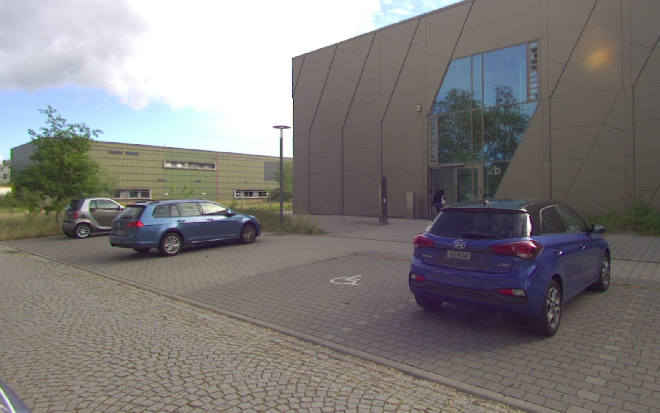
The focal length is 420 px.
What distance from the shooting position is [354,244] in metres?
12.4

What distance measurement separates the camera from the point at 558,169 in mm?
16394

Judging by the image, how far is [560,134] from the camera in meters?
16.3

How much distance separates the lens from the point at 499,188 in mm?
17901

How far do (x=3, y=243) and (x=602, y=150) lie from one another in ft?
74.7

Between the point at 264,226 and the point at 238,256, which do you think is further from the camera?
the point at 264,226

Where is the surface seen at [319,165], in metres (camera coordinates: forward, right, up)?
(25.11, -0.59, 2.45)

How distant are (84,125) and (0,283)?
13432 millimetres

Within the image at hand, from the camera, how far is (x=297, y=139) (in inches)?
1037

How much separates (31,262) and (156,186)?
6848 cm

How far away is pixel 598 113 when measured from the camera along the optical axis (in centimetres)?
1542

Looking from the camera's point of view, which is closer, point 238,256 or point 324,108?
point 238,256

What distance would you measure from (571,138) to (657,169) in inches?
115

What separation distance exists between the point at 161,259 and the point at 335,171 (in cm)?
1468

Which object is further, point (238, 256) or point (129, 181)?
point (129, 181)

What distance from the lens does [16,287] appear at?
742 centimetres

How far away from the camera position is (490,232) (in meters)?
4.85

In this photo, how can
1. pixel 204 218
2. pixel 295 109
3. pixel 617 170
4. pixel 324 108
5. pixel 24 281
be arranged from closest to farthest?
pixel 24 281 → pixel 204 218 → pixel 617 170 → pixel 324 108 → pixel 295 109

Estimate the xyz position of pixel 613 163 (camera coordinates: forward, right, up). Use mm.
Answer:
(15144, 10419, 1554)

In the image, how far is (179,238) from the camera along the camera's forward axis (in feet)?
37.3

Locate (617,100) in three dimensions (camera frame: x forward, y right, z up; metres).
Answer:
(15.01, 10.53, 3.76)

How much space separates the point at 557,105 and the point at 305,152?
14275 mm

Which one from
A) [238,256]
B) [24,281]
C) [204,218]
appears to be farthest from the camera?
[204,218]
